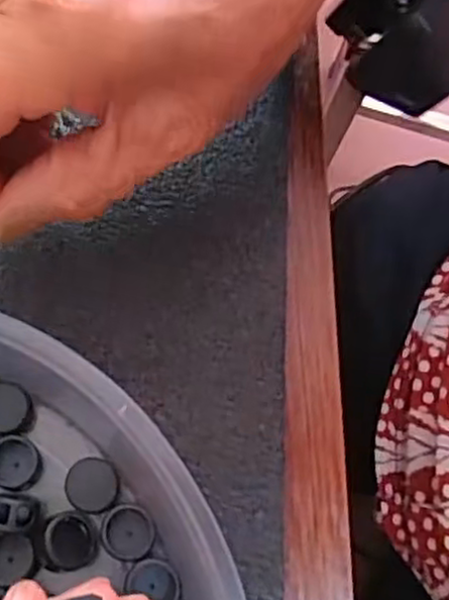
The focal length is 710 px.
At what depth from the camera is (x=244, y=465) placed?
0.794ft

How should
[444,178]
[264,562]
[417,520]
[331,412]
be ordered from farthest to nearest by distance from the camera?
[444,178]
[417,520]
[331,412]
[264,562]

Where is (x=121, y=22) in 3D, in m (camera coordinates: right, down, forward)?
(-0.024, -0.065, 0.163)

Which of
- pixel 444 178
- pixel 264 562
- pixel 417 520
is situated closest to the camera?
pixel 264 562

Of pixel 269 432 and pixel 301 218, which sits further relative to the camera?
pixel 301 218

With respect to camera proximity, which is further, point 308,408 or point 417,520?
point 417,520

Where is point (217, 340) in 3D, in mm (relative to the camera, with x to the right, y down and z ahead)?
(-3, 14, 253)

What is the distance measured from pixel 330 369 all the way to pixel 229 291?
0.153ft

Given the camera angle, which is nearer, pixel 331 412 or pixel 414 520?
pixel 331 412

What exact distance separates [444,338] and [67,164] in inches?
8.20

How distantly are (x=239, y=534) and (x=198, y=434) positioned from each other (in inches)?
1.33

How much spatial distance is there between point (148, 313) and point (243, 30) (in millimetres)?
106

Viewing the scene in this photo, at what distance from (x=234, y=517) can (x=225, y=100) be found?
0.433ft

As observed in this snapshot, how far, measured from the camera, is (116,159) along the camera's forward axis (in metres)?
0.191

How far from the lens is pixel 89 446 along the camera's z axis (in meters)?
0.239

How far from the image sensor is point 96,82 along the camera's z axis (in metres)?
0.169

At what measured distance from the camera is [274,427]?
0.248 meters

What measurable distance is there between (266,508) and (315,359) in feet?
0.184

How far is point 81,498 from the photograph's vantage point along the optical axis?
8.82 inches

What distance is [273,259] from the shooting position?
264mm

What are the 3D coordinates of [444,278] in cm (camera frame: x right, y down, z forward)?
(10.3, -1.1, 35.9)

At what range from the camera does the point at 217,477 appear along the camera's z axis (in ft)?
0.788

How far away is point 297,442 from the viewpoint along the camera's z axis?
251 mm
